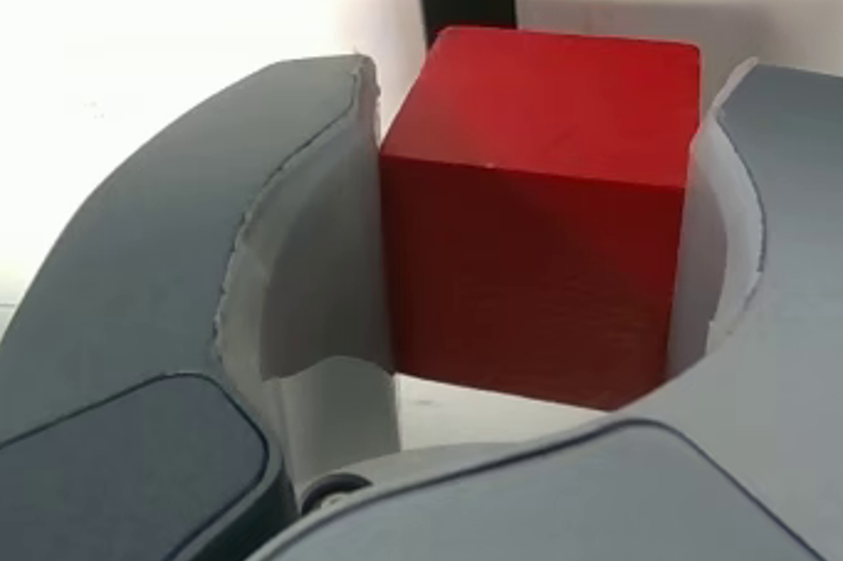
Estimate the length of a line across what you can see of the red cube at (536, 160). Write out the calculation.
Real span ≈ 5.2 cm
Edge pixels: (505, 392), (553, 35)
Span in the image = sqrt((553 - 505)^2 + (392 - 35)^2) = 360 px
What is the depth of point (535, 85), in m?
0.13
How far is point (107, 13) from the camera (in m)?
0.20
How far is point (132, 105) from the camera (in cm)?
21.0
